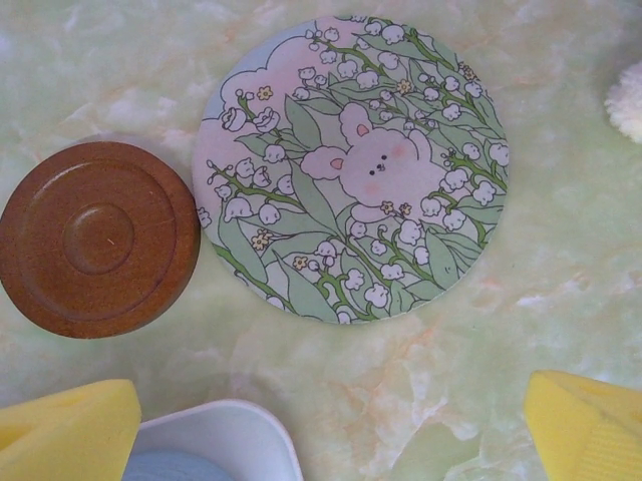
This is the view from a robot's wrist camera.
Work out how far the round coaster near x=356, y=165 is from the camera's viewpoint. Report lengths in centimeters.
22.1 centimeters
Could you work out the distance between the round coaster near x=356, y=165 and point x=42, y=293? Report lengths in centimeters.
18.5 centimeters
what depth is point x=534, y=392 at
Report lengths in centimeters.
9.0 centimeters
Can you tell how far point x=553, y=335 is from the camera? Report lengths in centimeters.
20.7 centimeters
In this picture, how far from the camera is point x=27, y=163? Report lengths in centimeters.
22.9 centimeters
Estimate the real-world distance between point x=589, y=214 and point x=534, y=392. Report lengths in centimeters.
16.8 centimeters
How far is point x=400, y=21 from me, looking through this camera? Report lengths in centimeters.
23.6 centimeters
